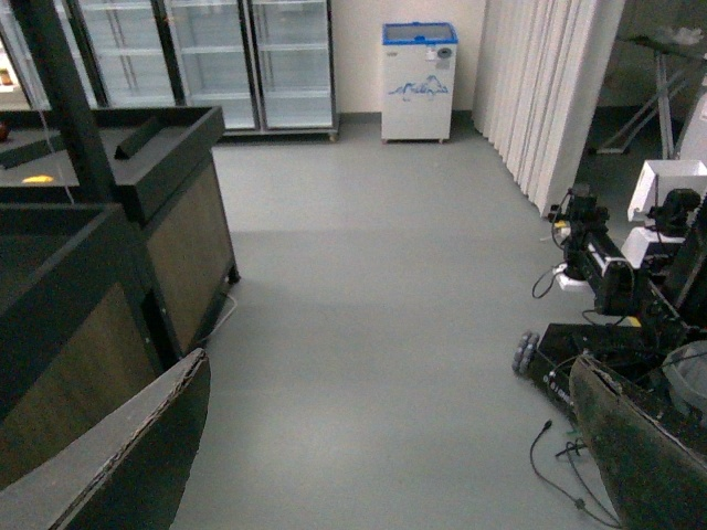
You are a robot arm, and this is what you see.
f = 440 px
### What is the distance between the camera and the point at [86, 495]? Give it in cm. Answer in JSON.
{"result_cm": 6.1}

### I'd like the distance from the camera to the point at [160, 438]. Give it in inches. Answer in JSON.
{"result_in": 3.1}

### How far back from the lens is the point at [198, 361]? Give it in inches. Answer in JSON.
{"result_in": 3.6}

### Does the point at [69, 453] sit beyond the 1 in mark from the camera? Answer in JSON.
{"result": true}

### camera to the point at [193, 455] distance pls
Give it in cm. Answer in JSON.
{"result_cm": 9.1}

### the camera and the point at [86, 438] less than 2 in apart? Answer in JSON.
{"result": false}

